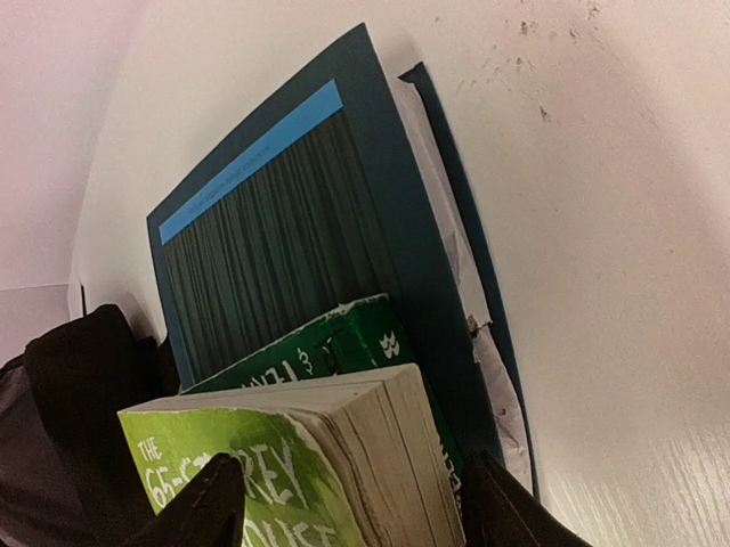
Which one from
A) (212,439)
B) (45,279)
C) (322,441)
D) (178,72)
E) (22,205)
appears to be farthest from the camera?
(45,279)

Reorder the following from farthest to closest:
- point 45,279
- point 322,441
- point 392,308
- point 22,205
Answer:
point 45,279 → point 22,205 → point 392,308 → point 322,441

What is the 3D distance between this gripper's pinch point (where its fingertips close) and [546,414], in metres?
0.067

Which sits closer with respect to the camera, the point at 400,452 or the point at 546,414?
the point at 400,452

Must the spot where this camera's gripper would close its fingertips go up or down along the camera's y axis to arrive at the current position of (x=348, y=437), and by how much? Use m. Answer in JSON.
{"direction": "up", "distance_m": 0.021}

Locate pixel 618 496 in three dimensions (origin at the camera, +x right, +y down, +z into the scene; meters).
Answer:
(0.090, 0.076, 0.099)

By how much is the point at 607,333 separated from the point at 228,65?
25.8 centimetres

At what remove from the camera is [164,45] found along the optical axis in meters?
0.306

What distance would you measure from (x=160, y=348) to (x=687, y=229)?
0.364 metres

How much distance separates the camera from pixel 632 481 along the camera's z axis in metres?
0.096

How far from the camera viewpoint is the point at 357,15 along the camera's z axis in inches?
6.12

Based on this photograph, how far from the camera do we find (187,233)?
17.8 cm

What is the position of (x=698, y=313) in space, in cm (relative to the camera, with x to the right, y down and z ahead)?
(9.9, 1.1, 8.4)

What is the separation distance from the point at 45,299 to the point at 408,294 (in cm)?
102.7

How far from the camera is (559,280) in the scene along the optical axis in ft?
0.372

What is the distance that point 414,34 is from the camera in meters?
0.138

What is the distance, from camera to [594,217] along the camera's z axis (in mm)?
104

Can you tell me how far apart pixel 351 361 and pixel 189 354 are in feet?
0.394

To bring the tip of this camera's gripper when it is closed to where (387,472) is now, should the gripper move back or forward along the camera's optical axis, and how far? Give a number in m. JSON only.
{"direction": "back", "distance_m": 0.022}

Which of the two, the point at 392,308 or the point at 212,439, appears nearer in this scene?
the point at 212,439

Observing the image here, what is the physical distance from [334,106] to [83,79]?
0.541 meters

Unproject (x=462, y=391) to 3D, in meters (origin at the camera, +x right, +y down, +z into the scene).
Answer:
(0.029, 0.032, 0.101)

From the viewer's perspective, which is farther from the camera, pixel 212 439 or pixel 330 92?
pixel 330 92

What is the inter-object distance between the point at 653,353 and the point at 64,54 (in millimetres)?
643

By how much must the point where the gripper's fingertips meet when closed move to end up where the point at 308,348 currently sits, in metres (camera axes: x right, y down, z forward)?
(-0.015, -0.031, 0.011)

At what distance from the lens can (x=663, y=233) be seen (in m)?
0.090

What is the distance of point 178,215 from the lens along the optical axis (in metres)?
0.184
